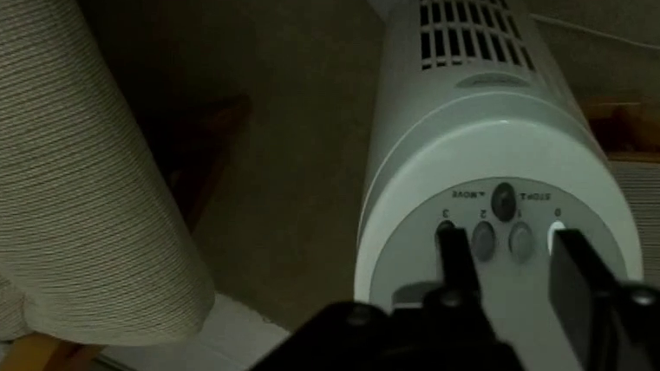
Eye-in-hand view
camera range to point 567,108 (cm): 32.1
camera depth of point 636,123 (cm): 94.6
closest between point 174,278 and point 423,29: point 423,29
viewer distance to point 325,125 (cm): 109.4
